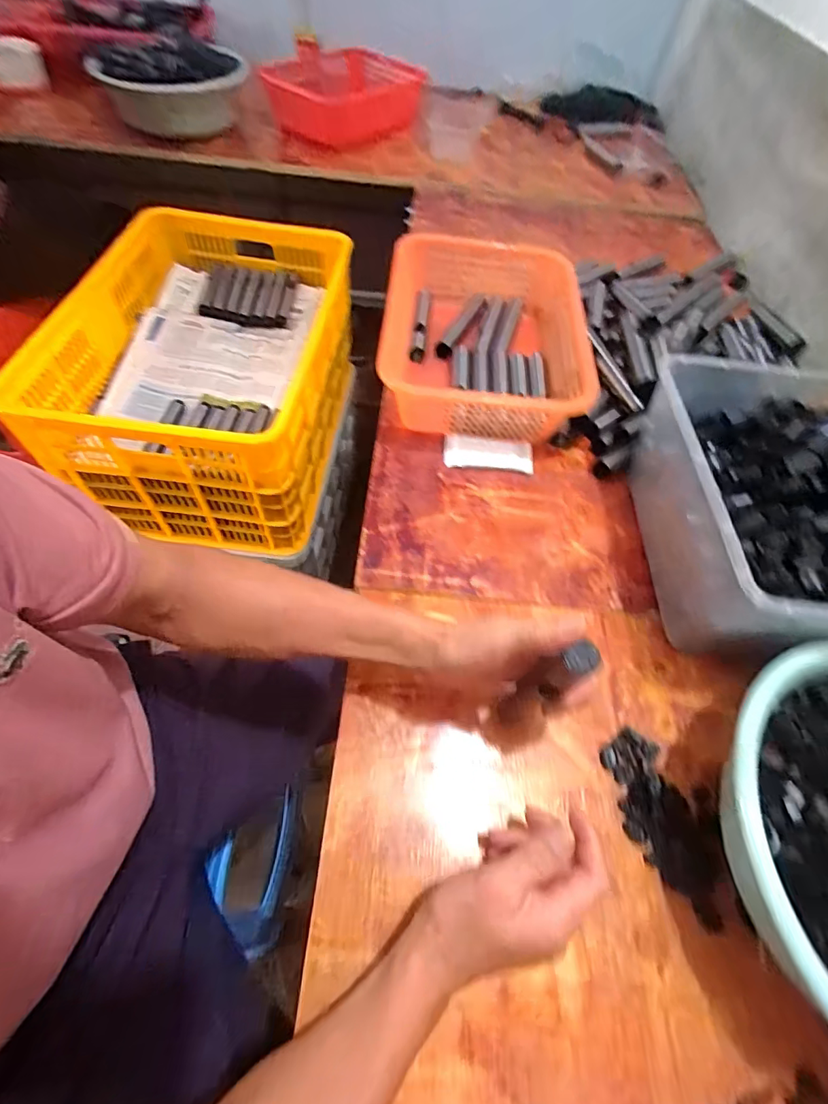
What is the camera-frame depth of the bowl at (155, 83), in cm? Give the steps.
Opposite edges: (84, 68), (248, 69)
True size across the line of sight ≈ 33.8 cm
Size in pixels = √((248 − 84)² + (69 − 68)²) = 164 px
Focal length ≈ 470 px
Depth = focal length × true size / size in pixels = 470 × 33.8 / 164 = 96.9 cm
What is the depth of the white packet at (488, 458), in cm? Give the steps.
Opposite edges: (443, 450), (533, 459)
True size across the line of sight ≈ 11.4 cm
Size in pixels = √((533 − 443)² + (459 − 450)²) = 90 px
Depth = focal length × true size / size in pixels = 470 × 11.4 / 90 = 59.5 cm
